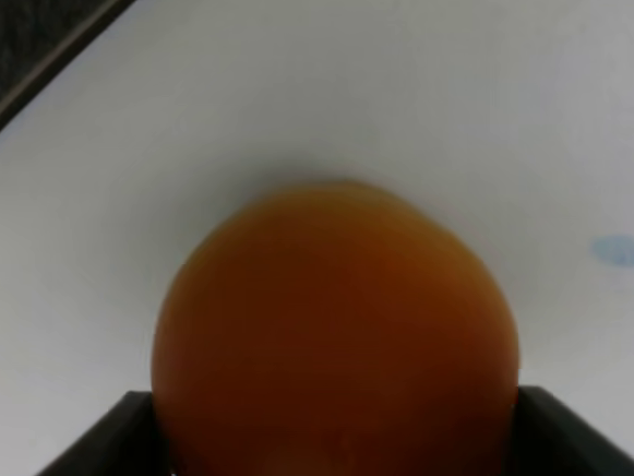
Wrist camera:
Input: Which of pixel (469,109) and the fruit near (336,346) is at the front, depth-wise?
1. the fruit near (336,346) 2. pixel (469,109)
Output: 1
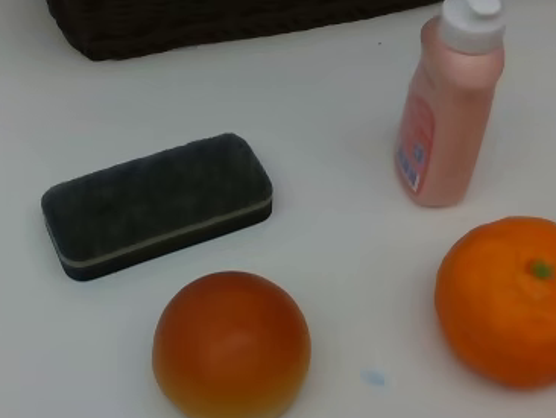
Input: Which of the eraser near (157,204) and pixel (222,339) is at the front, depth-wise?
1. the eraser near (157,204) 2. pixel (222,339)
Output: 2
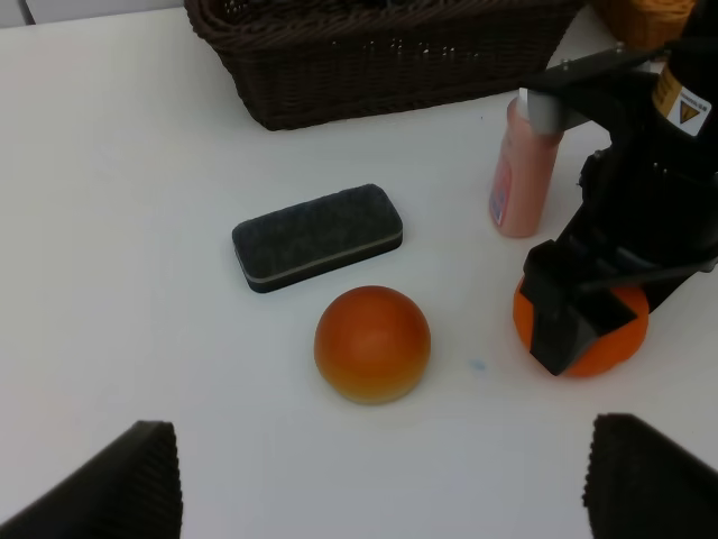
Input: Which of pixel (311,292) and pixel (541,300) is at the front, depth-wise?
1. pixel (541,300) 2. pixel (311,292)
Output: 1
